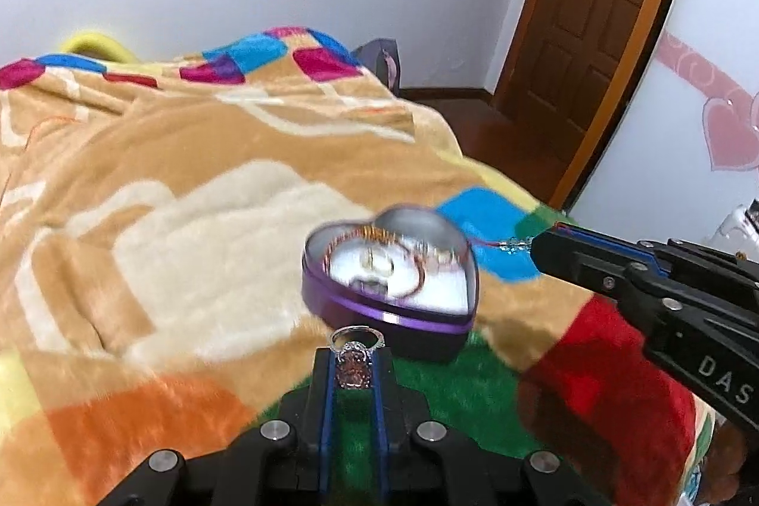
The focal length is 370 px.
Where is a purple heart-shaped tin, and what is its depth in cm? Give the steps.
Position in the image: (385, 310)
Edge pixels: (301, 267), (479, 292)
Size in the image = sqrt((479 - 301)**2 + (292 - 267)**2) = 180 px
True size ~ 9.2 cm
Distance = focal length * true size / size in the image = 370 * 9.2 / 180 = 18.9 cm
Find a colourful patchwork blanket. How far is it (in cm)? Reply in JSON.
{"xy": [175, 241], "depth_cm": 22.6}
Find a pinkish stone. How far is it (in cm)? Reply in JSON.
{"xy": [354, 375], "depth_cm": 12.2}
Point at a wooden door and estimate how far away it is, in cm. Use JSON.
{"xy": [599, 3], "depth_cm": 108.0}
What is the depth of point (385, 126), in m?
0.47
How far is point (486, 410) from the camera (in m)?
0.17
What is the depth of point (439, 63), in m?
1.68
